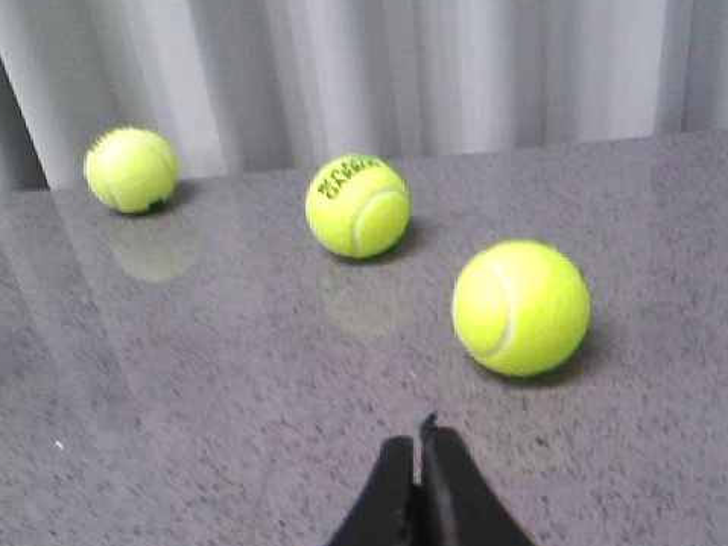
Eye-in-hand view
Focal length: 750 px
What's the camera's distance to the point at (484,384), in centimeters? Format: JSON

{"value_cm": 37.4}

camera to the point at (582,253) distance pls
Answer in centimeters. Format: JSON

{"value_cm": 47.3}

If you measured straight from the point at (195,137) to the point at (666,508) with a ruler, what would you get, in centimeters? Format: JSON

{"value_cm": 51.1}

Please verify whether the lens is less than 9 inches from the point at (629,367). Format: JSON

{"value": false}

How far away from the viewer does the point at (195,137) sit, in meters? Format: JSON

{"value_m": 0.673}

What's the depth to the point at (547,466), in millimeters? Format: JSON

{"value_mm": 321}

